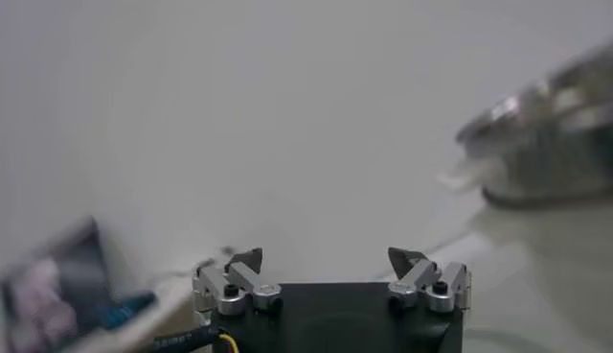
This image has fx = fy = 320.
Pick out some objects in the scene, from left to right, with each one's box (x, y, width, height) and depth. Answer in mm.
blue object: [100, 292, 56, 38]; 489 mm
silver metal pot: [447, 42, 166, 163]; 227 mm

